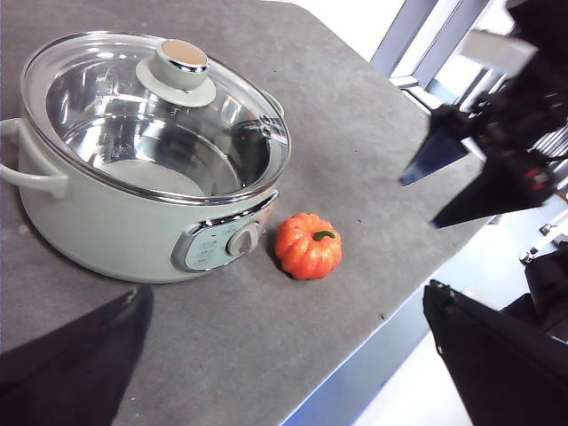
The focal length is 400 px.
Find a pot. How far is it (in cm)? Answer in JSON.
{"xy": [133, 213], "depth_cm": 31.4}
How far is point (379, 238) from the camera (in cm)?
60.2
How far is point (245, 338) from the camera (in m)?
0.407
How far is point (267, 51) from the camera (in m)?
0.882
